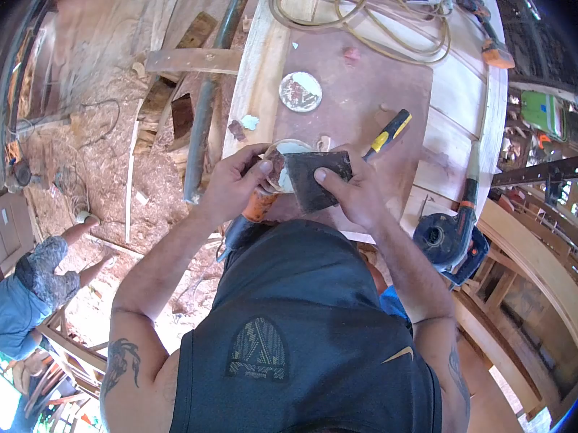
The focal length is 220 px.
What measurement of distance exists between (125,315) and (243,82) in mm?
470

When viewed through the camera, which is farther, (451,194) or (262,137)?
(451,194)

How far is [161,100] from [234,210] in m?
0.594

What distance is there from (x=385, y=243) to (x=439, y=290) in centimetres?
14.0

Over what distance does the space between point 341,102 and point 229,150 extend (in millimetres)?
254

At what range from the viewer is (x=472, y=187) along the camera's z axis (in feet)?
1.330

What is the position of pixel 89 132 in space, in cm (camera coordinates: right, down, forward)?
(-144.1, -64.9, 104.7)

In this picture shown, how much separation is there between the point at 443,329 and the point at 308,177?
0.341 metres

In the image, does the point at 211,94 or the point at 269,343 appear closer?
the point at 269,343

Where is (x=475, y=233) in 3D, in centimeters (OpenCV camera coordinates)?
(48.8, 3.5, 42.5)

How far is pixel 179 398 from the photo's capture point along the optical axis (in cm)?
12.3

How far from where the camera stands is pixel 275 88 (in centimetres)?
39.7

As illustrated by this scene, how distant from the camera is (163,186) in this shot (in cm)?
128.3

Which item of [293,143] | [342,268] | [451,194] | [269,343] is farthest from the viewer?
[451,194]

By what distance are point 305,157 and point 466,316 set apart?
2.017 m

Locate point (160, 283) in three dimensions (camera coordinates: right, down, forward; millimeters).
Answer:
(-202, 105, 298)

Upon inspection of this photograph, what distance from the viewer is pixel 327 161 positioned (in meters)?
0.319

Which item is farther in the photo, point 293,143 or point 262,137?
point 262,137

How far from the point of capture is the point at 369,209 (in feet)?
0.979

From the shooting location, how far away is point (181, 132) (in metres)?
0.800

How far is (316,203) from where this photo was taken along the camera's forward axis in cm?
36.4

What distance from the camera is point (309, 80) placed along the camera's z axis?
389 millimetres

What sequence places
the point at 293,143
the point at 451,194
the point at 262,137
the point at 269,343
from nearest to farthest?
the point at 269,343 → the point at 293,143 → the point at 262,137 → the point at 451,194
